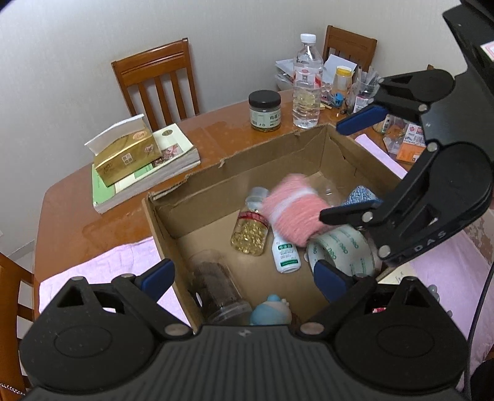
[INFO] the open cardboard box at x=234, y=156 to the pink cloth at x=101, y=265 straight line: 27.4 cm
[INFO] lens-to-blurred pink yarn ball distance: 25.9 cm
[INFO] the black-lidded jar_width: 6.8 cm
